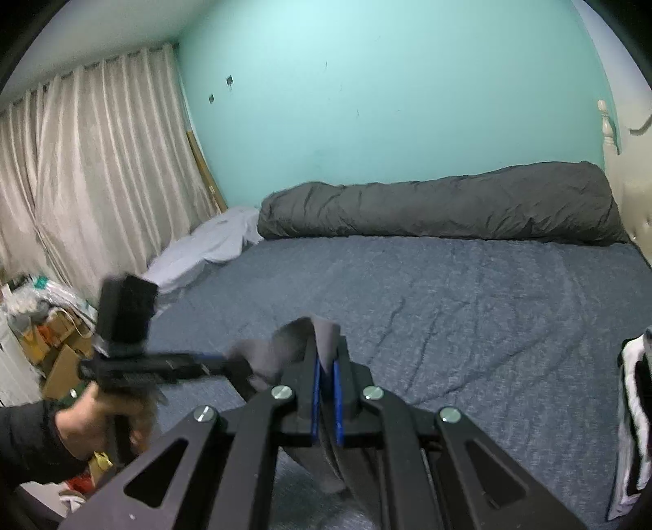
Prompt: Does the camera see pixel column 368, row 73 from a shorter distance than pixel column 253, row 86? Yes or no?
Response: yes

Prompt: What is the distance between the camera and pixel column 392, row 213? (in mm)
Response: 1008

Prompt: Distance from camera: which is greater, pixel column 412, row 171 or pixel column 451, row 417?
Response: pixel column 412, row 171

